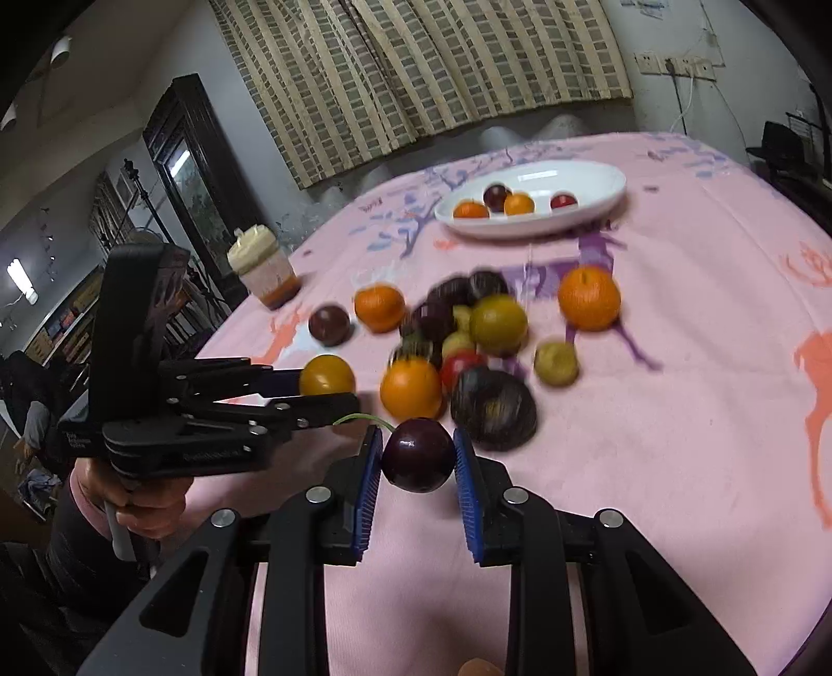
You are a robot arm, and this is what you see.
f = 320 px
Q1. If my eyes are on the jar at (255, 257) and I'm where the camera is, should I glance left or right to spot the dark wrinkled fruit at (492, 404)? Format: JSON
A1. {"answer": "right"}

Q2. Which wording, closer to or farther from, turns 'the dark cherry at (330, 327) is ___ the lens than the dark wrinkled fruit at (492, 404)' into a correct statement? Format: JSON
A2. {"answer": "farther from"}

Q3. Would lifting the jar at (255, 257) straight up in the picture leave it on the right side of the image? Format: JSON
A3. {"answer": "no"}

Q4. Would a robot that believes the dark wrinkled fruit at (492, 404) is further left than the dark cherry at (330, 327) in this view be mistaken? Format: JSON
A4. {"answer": "yes"}

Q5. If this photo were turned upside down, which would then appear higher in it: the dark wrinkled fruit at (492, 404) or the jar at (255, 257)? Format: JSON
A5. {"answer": "the dark wrinkled fruit"}

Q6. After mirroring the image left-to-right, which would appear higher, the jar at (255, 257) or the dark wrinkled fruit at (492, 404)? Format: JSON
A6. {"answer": "the jar"}

